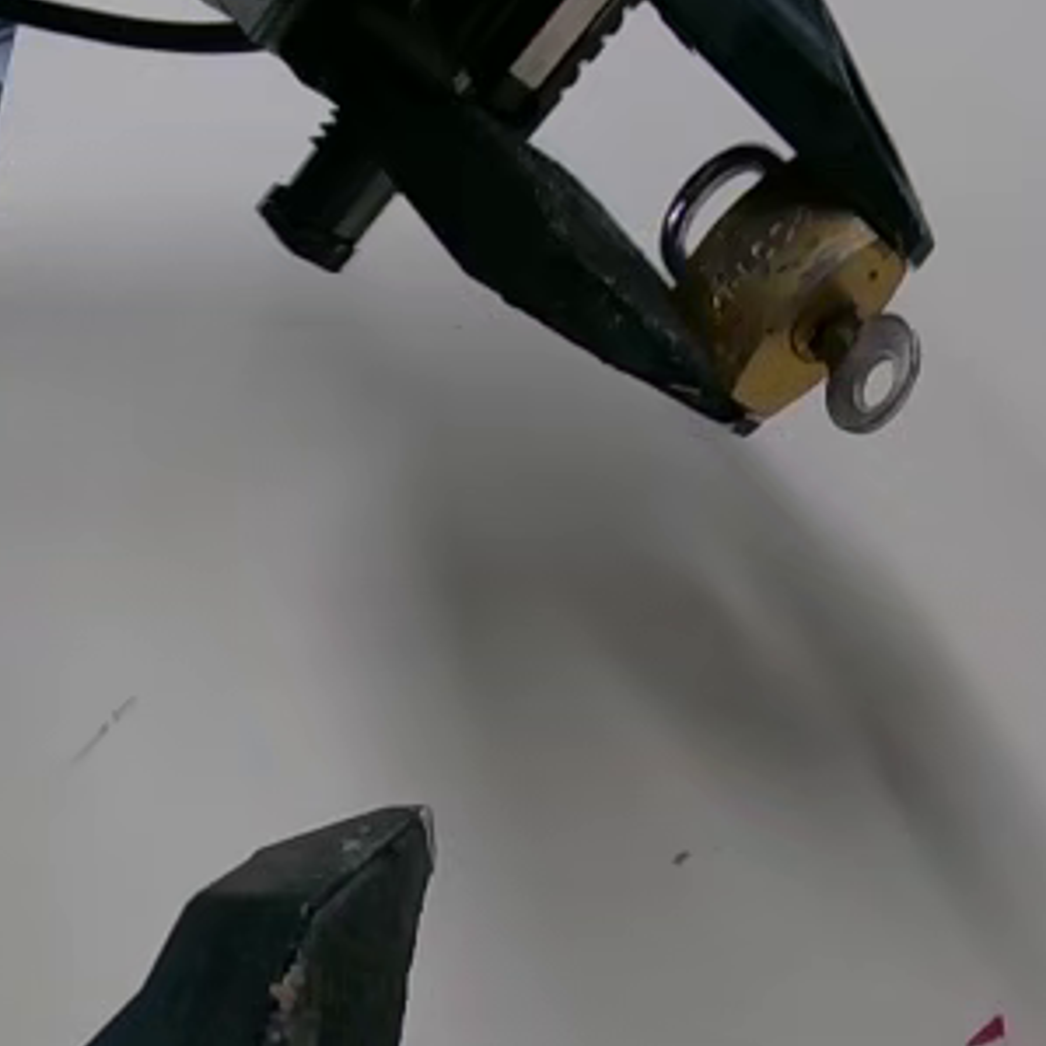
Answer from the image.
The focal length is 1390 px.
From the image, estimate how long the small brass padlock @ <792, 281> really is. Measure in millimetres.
~45 millimetres
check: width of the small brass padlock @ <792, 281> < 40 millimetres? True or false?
True
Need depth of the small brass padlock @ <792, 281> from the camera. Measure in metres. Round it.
~0.17 metres
